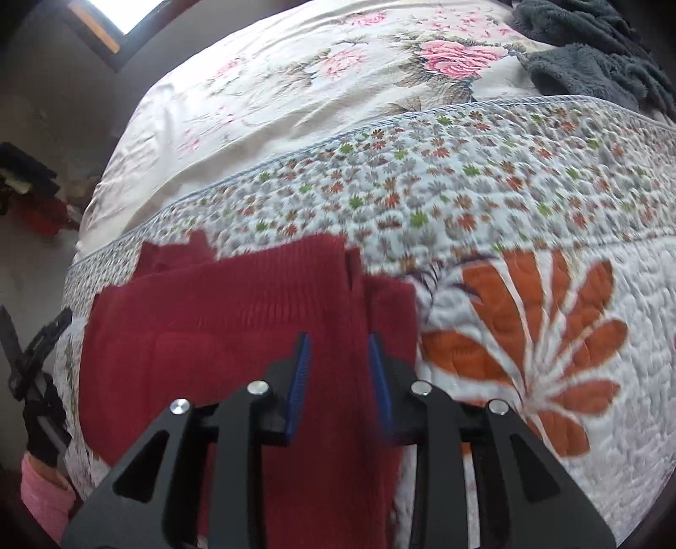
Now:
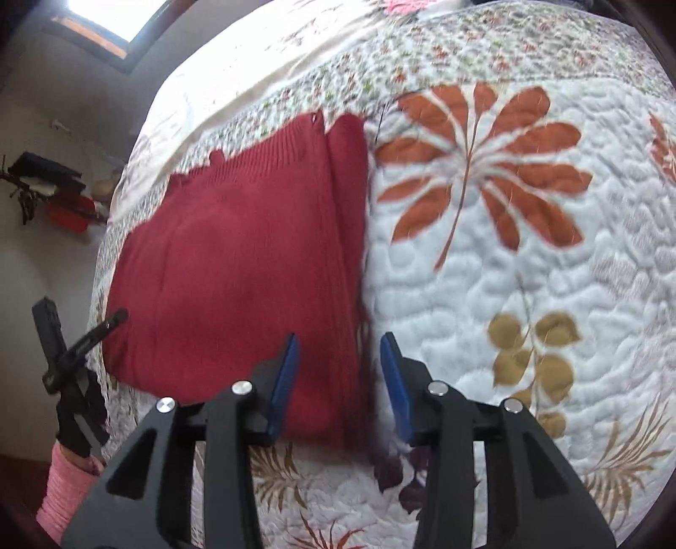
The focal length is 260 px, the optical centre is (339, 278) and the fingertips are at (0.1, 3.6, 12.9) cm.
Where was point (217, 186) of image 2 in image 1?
[205, 300]
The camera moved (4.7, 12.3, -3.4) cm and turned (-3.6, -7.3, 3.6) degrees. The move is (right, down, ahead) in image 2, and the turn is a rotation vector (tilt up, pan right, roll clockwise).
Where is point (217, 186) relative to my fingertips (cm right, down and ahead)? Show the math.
Same point in image 1: (205, 300)
Lens distortion: too large to triangulate
Depth by eye ≈ 28.3 cm
Right of the camera ≈ -15.1 cm
Down from the camera ≈ -11.3 cm
Offset = (right, down, depth) - fingertips = (-15.1, -11.3, 28.3) - (0.1, 3.6, 12.9) = (-15.2, -14.9, 15.4) cm
If I closed now, would that point be between the fingertips? no
